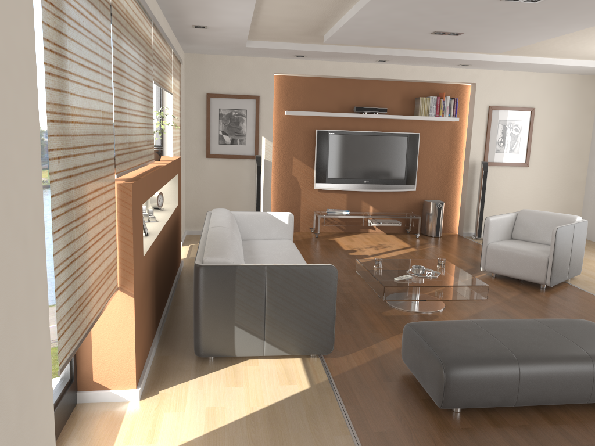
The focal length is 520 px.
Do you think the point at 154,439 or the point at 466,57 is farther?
the point at 466,57

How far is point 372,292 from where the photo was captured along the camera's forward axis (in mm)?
4965

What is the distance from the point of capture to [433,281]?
4.31 m

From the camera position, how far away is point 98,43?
2265 millimetres

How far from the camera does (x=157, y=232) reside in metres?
3.78

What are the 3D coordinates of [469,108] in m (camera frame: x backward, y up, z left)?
(-7.84, 1.74, -2.61)

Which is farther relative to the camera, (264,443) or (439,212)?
(439,212)

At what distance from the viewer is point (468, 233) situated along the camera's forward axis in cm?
799

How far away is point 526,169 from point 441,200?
4.46 ft

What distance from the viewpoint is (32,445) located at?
5.20ft

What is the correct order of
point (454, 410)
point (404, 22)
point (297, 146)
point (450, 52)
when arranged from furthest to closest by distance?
point (297, 146), point (450, 52), point (404, 22), point (454, 410)

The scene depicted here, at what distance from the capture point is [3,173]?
136 centimetres

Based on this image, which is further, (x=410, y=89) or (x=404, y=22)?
(x=410, y=89)

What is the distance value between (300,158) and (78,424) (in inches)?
221

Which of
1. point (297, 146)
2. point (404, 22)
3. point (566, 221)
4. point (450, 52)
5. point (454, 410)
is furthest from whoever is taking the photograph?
point (297, 146)

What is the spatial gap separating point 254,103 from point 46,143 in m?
5.05

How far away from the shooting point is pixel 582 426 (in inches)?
108

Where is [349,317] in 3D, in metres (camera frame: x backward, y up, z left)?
(-4.25, -0.78, -0.43)

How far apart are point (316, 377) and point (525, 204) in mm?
6094

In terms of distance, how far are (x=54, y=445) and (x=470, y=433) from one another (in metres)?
1.95

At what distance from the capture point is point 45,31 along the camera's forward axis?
1.60 m

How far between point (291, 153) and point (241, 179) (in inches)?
34.8

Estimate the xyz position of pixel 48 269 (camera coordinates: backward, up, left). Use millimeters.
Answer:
(-2442, -222, 1180)
